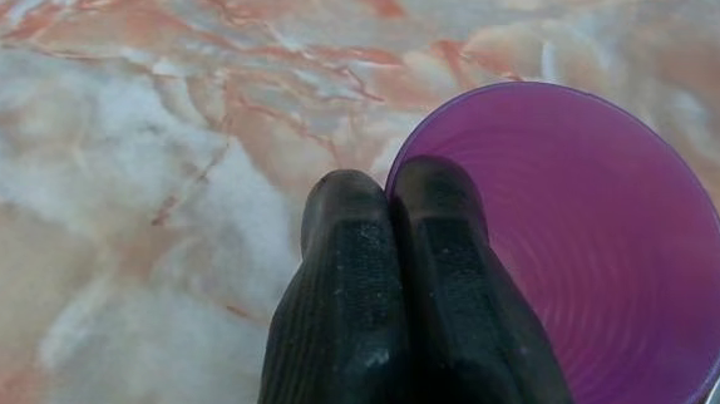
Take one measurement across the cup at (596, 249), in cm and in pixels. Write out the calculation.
Actual span: about 7.4 cm
Endpoints: (468, 91), (707, 387)
Span in the image = sqrt((707 - 468)^2 + (387 - 91)^2) = 380 px
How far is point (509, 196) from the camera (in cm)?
13.9
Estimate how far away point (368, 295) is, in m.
0.061
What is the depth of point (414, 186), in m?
0.085
